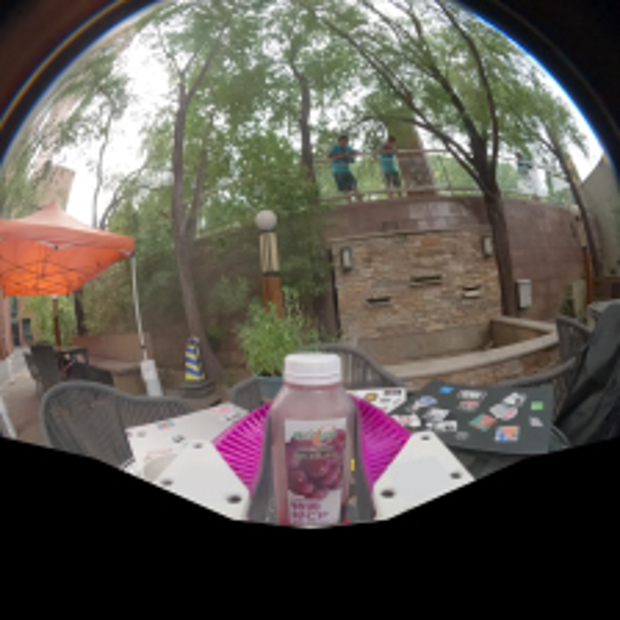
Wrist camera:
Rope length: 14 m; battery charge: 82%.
Q: Give me the range from the camera to the point at [416, 286]. [feet] No need to be exact. Spell it out.
A: ten feet
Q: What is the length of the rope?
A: The rope is 14 m long.
Q: Does the point at [195, 430] or the surface at [314, 244] sit farther from the camera?
A: the surface at [314, 244]
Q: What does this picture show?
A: A fisheye view of an outdoor patio with a capped drink held up close in front of chairs, a table, trees and a stone wall.
Q: depth from camera for the surface at [416, 220]
[feet] No need to be exact. Spell it out.
A: ten feet
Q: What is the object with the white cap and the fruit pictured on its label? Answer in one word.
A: Bottle
